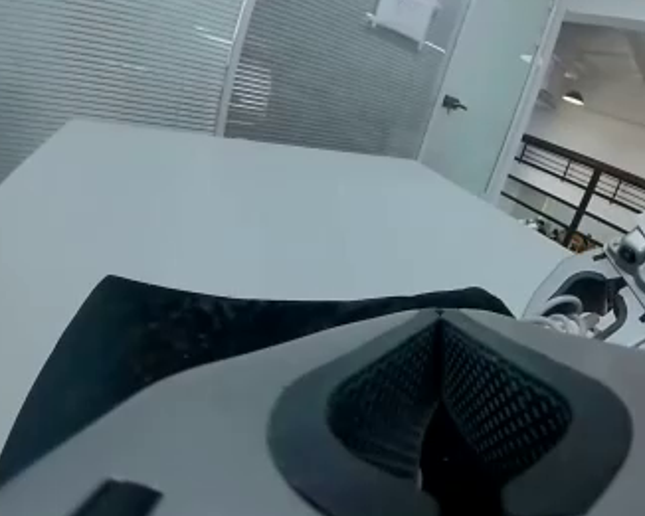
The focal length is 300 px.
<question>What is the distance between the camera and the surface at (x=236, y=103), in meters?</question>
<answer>Approx. 1.150 m.</answer>
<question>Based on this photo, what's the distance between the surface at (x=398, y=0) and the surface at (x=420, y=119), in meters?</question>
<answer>Approx. 0.664 m.</answer>
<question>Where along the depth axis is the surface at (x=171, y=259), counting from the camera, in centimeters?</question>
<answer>Approx. 35.7 cm.</answer>
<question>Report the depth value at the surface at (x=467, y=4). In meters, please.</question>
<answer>Approx. 1.105 m.</answer>
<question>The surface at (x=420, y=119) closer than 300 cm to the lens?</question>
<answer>Yes.</answer>
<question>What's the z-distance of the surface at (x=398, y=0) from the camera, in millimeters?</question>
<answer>Approx. 1028 mm.</answer>
